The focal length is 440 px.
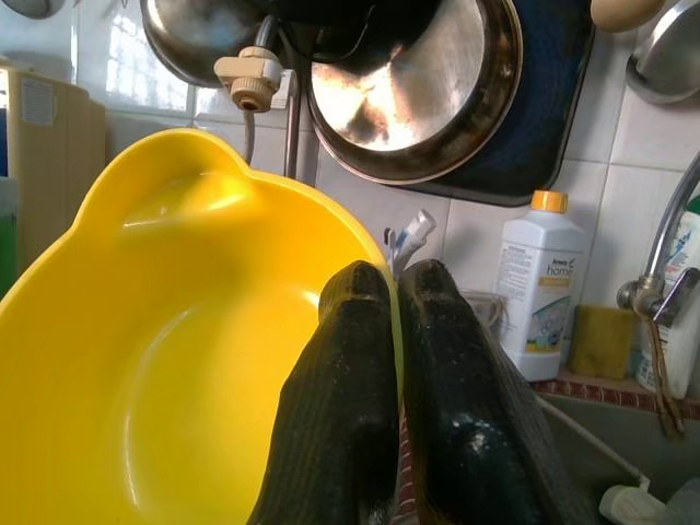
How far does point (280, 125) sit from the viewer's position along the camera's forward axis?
612 mm

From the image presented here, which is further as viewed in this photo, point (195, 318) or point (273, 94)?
point (273, 94)

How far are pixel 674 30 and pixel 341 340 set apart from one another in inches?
23.06

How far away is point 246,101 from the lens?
421 mm

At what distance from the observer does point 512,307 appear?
1.690 ft

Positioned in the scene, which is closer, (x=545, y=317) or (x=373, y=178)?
(x=545, y=317)

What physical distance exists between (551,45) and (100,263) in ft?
1.73

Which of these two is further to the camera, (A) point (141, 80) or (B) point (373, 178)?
(A) point (141, 80)

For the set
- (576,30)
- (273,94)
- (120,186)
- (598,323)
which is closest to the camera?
(120,186)

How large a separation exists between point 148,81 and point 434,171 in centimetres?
43.5

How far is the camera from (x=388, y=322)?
0.07 m

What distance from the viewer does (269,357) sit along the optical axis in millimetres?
149

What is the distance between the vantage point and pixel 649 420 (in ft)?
1.66

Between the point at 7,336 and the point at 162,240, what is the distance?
5.3cm

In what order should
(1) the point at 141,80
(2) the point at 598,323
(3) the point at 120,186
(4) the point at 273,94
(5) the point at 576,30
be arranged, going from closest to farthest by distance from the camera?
(3) the point at 120,186
(4) the point at 273,94
(5) the point at 576,30
(2) the point at 598,323
(1) the point at 141,80

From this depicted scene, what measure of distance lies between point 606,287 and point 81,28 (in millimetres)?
822

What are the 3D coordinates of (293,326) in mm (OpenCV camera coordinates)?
(-19, 24, 150)

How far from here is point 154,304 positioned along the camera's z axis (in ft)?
0.53

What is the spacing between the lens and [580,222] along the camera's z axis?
22.37 inches

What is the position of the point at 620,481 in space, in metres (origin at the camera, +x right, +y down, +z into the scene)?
(0.317, 0.263, 0.510)

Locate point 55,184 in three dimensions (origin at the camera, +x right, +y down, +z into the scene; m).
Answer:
(-0.361, -0.089, 0.539)

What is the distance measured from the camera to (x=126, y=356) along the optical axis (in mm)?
159

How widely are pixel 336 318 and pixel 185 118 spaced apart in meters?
0.64
